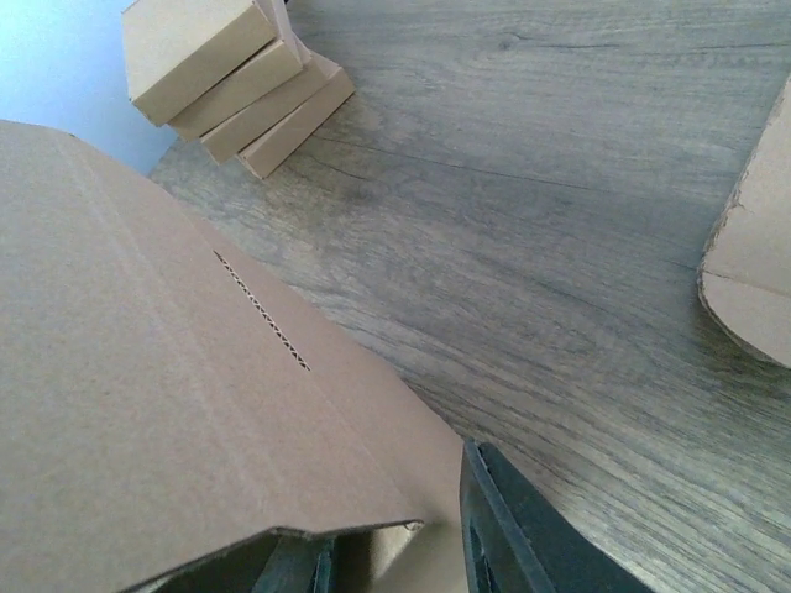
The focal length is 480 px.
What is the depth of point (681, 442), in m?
0.24
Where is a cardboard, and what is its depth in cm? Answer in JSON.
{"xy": [745, 271], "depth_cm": 25.1}
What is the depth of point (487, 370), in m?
0.30
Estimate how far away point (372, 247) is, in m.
0.39
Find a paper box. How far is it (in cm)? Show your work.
Location: (237, 132)
Edge pixels: (208, 153), (329, 62)
Size in the image = √((329 − 208)² + (153 − 62)²) = 151 px
Actual size ≈ 14.8 cm
Depth = focal length × actual size / size in the image = 480 × 14.8 / 151 = 47.0 cm
